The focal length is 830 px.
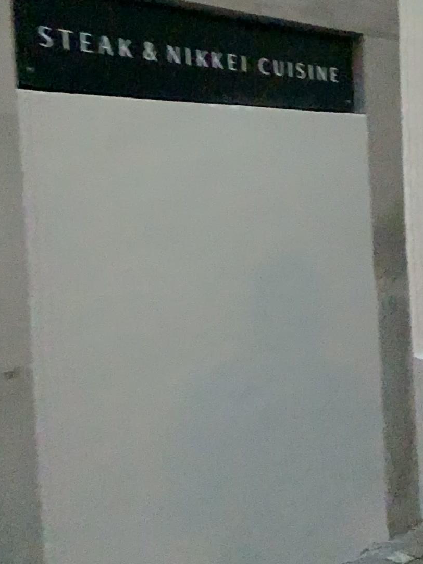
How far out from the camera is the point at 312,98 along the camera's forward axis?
2847mm

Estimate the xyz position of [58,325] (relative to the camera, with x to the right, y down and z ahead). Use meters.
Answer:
(-0.39, 0.11, 2.15)

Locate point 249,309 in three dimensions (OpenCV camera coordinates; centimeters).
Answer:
(12, 9, 264)

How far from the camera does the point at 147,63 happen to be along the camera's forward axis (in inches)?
93.6

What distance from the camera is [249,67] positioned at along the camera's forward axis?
2.66 m

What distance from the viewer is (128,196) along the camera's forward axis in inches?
90.2

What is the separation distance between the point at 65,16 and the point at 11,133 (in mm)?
384

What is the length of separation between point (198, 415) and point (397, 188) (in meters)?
1.28

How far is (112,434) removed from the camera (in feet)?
7.48

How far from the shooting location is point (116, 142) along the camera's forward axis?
7.40ft

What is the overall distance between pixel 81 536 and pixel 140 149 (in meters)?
1.04

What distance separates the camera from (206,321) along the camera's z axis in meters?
2.51

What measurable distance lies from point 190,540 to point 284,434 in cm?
48

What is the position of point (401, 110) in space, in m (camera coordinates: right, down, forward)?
(0.75, -0.67, 3.20)

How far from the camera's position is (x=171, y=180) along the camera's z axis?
7.86 feet

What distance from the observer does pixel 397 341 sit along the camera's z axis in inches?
126
